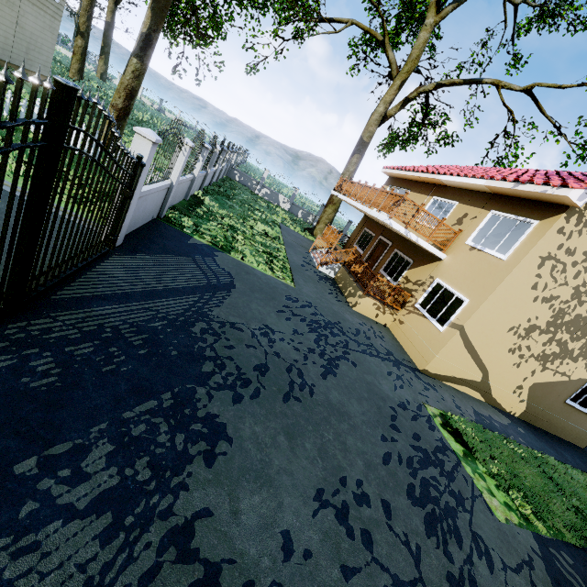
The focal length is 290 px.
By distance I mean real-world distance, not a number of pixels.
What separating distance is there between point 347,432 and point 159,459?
334 cm

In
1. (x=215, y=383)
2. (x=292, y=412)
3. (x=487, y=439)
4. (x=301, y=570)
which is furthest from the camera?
(x=487, y=439)

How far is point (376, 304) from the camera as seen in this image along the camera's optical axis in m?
12.5

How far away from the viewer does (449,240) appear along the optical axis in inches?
459

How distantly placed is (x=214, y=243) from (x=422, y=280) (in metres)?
8.56

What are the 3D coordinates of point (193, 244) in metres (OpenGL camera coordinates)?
(-3.12, 1.53, -9.12)

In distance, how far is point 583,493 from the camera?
28.1ft

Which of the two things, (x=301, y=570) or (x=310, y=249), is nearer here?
(x=301, y=570)

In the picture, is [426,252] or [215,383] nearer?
[215,383]

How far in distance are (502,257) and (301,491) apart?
30.9ft

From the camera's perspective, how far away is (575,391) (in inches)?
454

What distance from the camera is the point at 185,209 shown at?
1155cm

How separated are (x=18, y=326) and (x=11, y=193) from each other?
5.81 feet

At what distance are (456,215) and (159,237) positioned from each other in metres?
11.4

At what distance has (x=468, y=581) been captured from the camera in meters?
4.07

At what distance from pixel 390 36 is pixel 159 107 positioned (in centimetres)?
3881

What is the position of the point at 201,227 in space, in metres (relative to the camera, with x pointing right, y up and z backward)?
(-3.39, 2.41, -10.80)

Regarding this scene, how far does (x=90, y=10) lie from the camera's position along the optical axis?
22344 mm

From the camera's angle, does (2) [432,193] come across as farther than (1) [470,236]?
Yes

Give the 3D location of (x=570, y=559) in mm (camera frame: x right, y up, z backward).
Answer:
(5413, -5199, -5727)

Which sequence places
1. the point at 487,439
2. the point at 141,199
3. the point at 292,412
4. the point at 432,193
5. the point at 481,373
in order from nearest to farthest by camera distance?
the point at 292,412 → the point at 141,199 → the point at 487,439 → the point at 481,373 → the point at 432,193

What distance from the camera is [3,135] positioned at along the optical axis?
8.12 metres

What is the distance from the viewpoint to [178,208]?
36.2 ft
